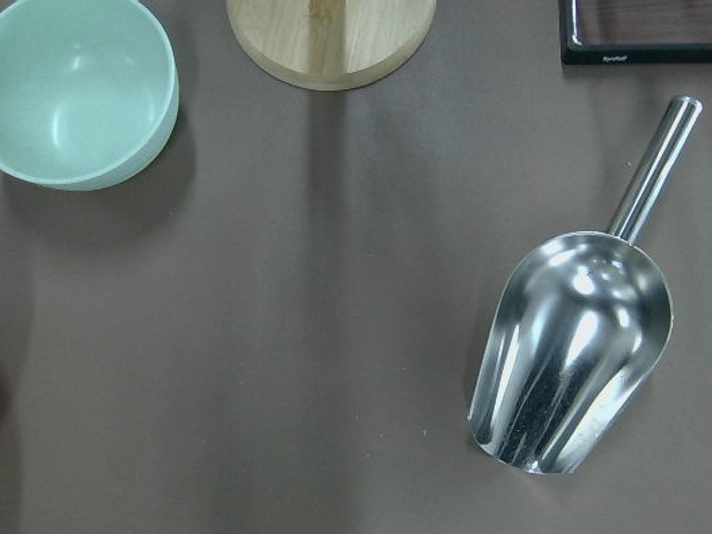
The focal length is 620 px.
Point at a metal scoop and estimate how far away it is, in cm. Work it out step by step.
Location: (582, 321)
Edge pixels: (511, 464), (694, 99)
Apparent size = √((694 - 511)² + (464 - 99)²) = 408 px
Actual size ≈ 23.6 cm
Distance from the camera = focal length · actual size / apparent size = 620 · 23.6 / 408 = 35.9 cm
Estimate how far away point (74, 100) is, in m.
0.433
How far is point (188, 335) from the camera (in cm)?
40.9
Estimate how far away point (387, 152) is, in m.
0.425
